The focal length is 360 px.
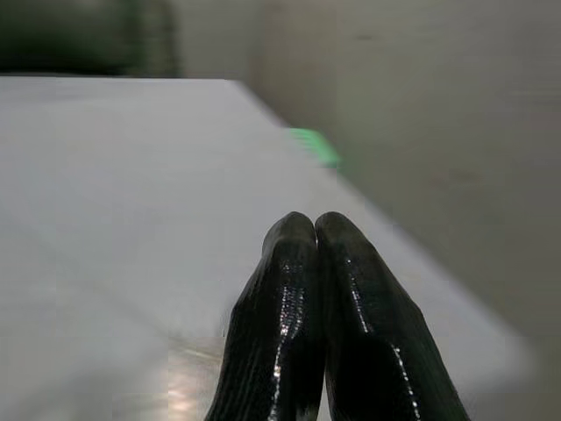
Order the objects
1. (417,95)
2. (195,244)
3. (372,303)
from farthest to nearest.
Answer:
1. (417,95)
2. (195,244)
3. (372,303)

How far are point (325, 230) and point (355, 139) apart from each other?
2.898 ft

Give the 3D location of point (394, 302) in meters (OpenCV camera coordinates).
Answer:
(0.020, 0.017, 0.062)

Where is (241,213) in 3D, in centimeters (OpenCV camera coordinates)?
(-3.4, 0.6, 30.5)

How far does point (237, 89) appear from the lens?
807mm

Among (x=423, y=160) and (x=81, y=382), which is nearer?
(x=81, y=382)

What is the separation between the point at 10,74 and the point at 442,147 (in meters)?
1.366

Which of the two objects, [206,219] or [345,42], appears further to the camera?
[345,42]

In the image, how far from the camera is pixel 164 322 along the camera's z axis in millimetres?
194

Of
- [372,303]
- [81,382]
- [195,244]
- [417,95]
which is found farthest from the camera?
[417,95]

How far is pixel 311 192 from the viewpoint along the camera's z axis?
0.350 m

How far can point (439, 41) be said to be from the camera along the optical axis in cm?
78.4

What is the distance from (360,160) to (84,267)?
780 mm

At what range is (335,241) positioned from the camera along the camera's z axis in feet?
0.252

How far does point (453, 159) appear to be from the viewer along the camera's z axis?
0.808 metres

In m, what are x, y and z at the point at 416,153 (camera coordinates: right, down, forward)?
(0.309, -0.122, 0.806)

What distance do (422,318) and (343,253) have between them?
0.019 metres

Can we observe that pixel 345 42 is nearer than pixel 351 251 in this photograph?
No

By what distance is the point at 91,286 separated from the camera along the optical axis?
21.5 cm

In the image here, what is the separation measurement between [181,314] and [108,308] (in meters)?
0.042

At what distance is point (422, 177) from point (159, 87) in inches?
26.28

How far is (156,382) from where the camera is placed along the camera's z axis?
6.40 inches

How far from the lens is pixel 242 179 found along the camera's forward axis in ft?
1.209
